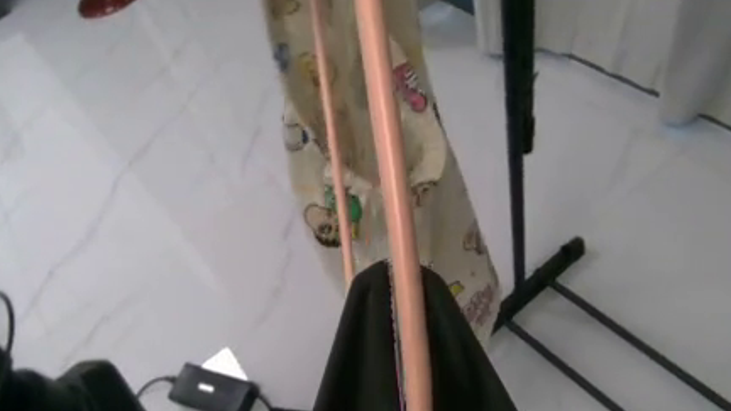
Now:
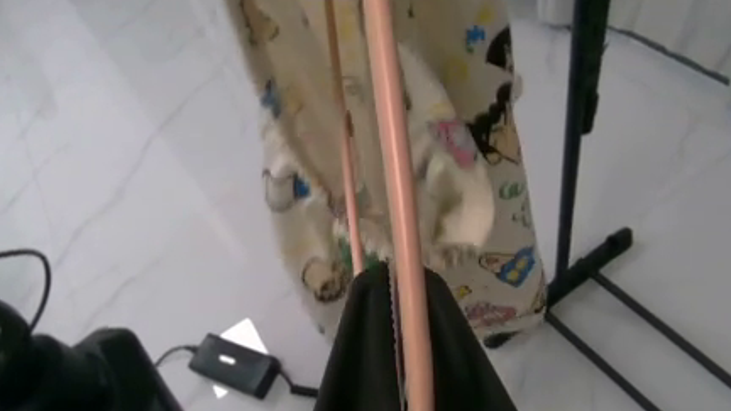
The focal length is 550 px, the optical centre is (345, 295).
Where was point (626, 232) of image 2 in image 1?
[578, 241]
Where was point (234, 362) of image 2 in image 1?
[213, 390]
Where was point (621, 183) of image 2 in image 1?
[571, 196]
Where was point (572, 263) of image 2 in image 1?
[529, 273]
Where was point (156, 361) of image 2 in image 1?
[136, 392]
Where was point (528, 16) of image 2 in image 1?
[476, 43]
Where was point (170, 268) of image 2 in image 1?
[145, 301]
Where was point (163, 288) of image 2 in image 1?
[139, 322]
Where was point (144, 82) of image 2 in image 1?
[111, 121]
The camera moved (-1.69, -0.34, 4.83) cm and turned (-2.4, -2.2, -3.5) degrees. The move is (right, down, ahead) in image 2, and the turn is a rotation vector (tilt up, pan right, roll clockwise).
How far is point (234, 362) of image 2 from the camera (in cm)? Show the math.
In image 1: (213, 390)
Lens distortion: small
Corrected for the turn = (213, 390) rotated by (2.4, 2.2, 3.5) degrees = (231, 358)
Parallax in y = 358 − 362 = -4 px, too small to triangulate
Depth by eye ≈ 123.3 cm
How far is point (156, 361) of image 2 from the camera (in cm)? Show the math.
In image 1: (136, 392)
Lens distortion: small
Corrected for the turn = (136, 392) rotated by (2.4, 2.2, 3.5) degrees = (156, 355)
Parallax in y = 355 − 361 = -6 px, too small to triangulate
Depth by eye ≈ 133.5 cm
